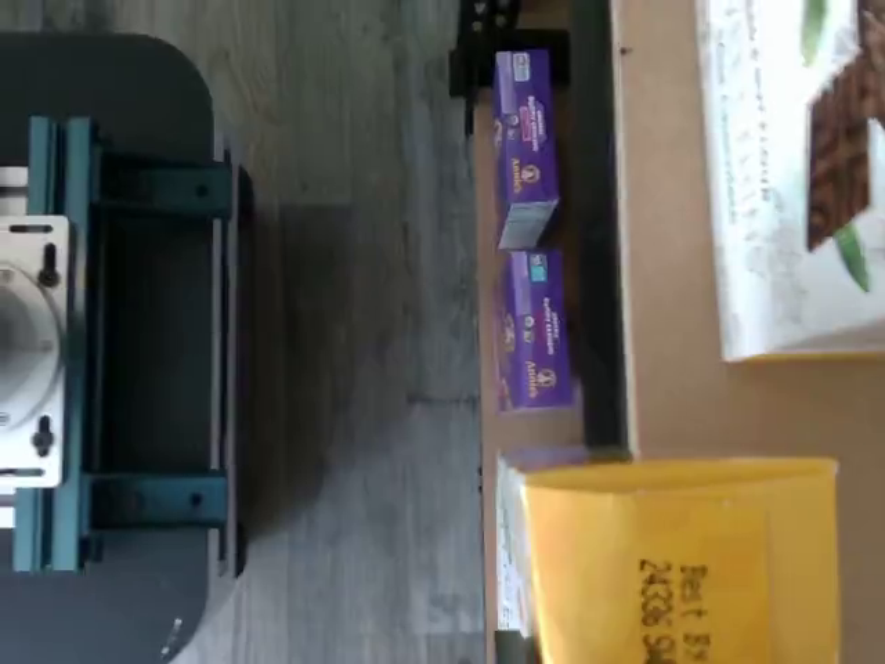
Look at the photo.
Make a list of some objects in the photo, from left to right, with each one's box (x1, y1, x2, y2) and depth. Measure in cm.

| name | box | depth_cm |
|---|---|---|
| purple box | [494, 50, 560, 249] | 73.6 |
| purple box | [496, 250, 574, 411] | 71.8 |
| white food box | [697, 0, 885, 361] | 21.0 |

